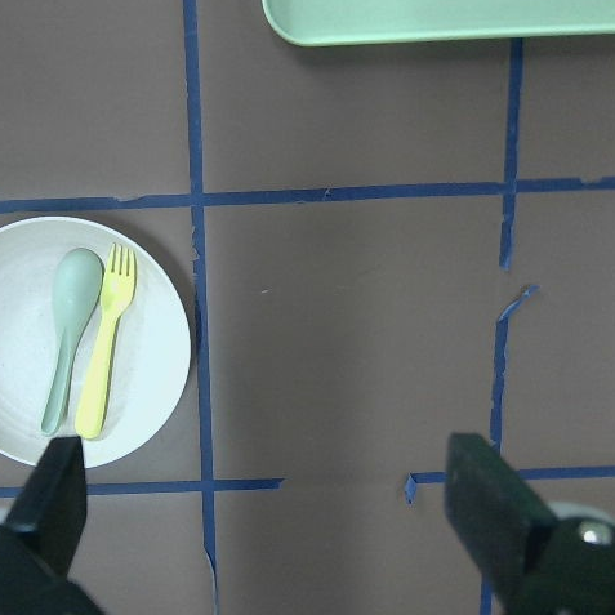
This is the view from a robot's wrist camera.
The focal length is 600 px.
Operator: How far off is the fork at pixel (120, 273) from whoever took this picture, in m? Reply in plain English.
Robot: 0.462 m.
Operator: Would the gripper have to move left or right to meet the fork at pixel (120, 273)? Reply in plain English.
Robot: Left for the fork at pixel (120, 273).
